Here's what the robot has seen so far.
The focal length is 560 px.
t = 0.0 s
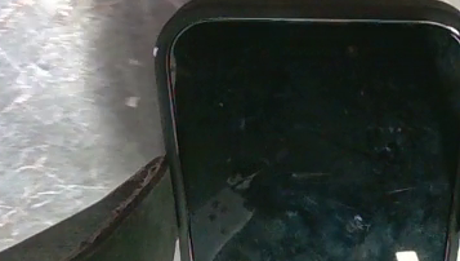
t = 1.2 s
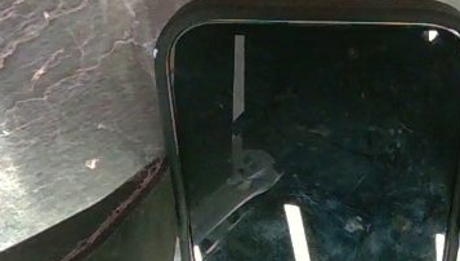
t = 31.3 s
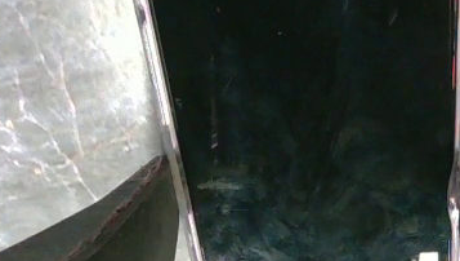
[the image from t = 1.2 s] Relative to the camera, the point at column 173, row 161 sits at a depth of 5.5 in.
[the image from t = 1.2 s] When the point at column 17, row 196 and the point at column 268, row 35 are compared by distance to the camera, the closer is the point at column 268, row 35.
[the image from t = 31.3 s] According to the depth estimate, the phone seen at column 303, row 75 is 5.3 in from the camera.
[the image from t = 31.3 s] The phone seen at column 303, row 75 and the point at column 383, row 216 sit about 1.8 in from each other.
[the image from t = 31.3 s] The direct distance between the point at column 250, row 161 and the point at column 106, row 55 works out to 1.8 in.
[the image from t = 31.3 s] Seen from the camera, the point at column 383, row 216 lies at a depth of 5.8 in.
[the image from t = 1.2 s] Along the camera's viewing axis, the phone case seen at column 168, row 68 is 5.0 in out.
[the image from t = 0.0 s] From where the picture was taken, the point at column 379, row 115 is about 5.0 in away.
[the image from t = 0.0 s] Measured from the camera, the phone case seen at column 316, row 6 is 4.8 in away.
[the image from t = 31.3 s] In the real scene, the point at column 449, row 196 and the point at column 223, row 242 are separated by 2.5 in, point to point.
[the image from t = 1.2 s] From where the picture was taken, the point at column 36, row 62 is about 5.3 in away.
